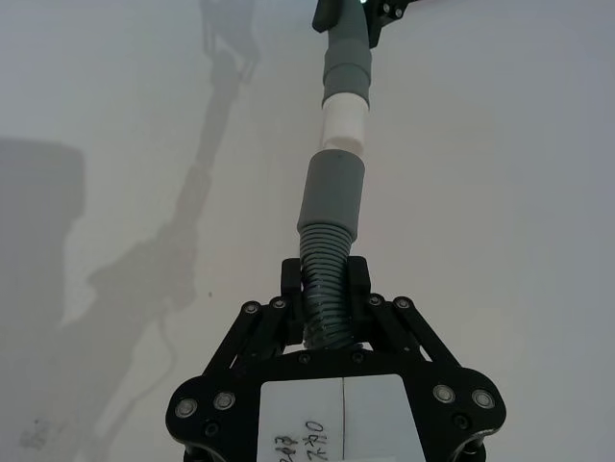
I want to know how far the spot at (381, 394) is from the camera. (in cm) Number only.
10.7
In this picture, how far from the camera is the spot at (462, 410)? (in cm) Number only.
10.3
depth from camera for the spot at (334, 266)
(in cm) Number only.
16.4
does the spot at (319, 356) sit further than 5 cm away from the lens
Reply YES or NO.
YES
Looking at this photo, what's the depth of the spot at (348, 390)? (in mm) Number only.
108
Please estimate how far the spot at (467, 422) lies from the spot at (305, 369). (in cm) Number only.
4.7
